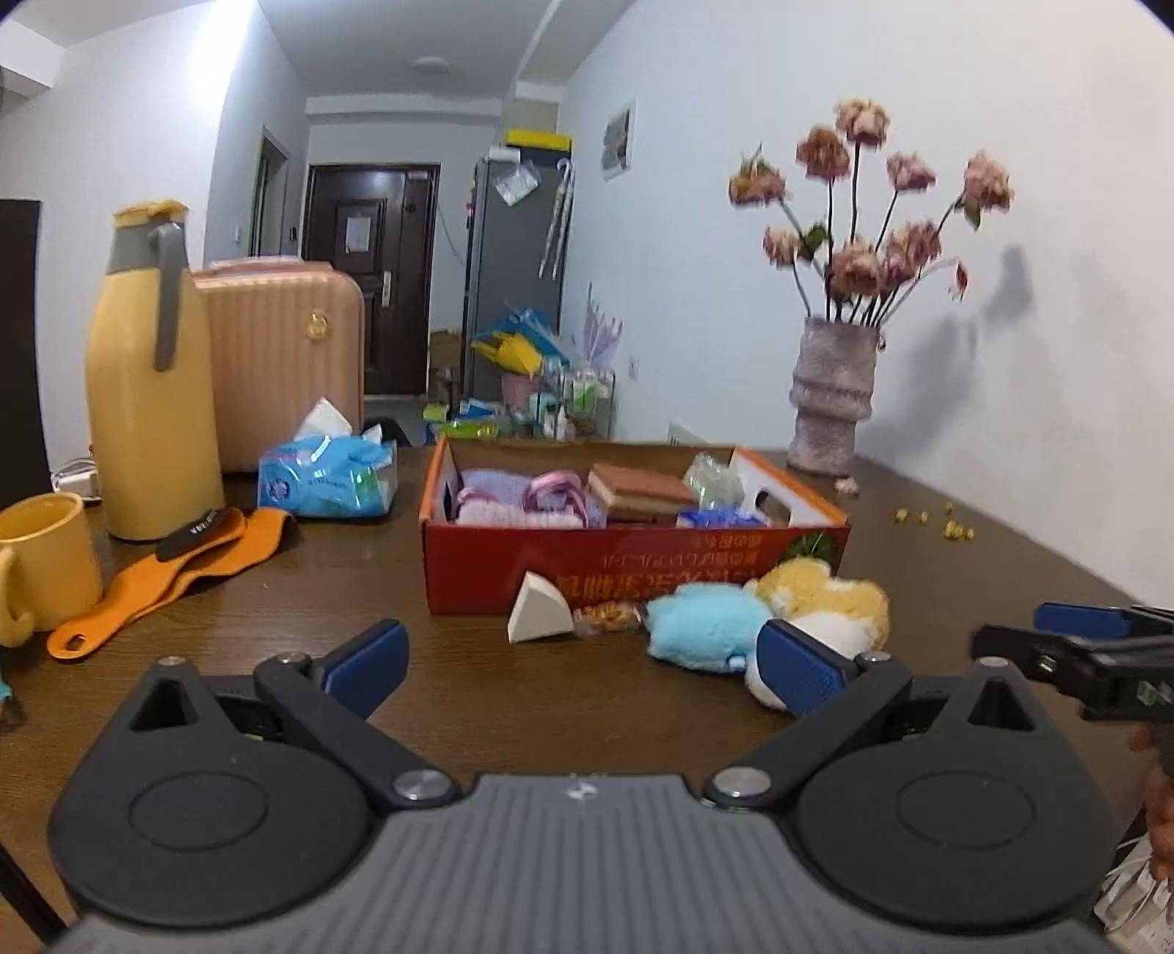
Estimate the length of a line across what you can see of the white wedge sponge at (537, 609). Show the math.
Physical size ≈ 4.4 cm
Opposite edges: (531, 572), (542, 638)
Size in pixels = √((542 - 531)² + (638 - 572)²) = 67 px
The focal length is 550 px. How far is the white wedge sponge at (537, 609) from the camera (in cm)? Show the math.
Distance = focal length × physical size / size in pixels = 550 × 4.4 / 67 = 36.1 cm
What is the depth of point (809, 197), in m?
1.060
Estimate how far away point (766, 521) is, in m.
0.523
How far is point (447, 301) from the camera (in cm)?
451.1
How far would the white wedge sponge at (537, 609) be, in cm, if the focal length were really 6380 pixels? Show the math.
Distance = focal length × physical size / size in pixels = 6380 × 4.4 / 67 = 419.0 cm
